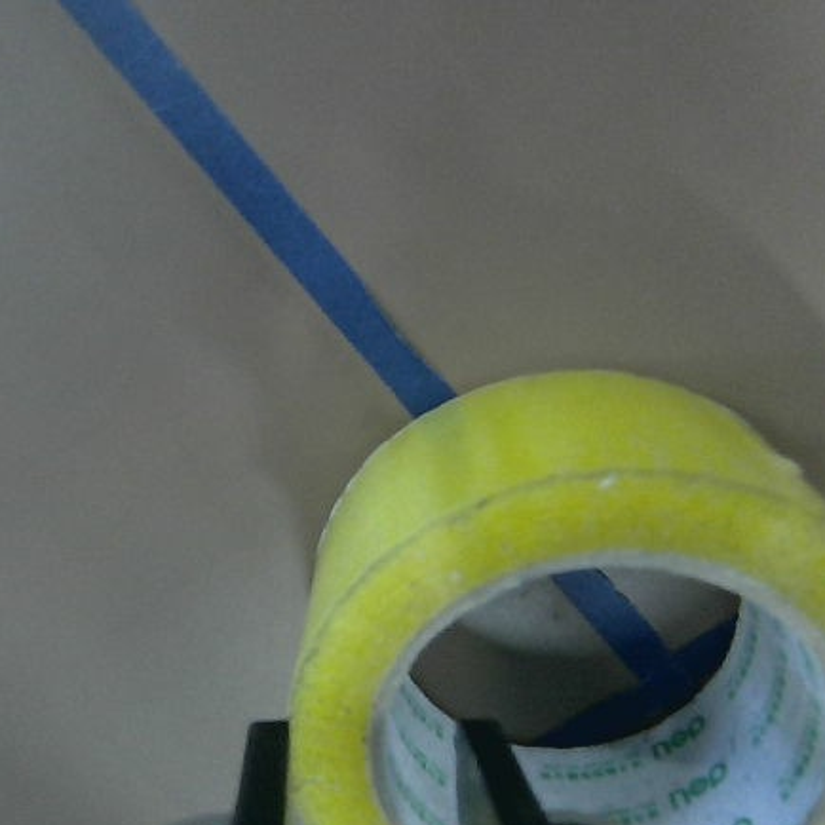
1. Before approaching the tape at (x=529, y=479), how far must I move horizontally and vertically to be lined up? No need to be exact.
2 cm right, 6 cm up
2. Depth estimate for the tape at (x=529, y=479), please. No need to be exact.
13 cm
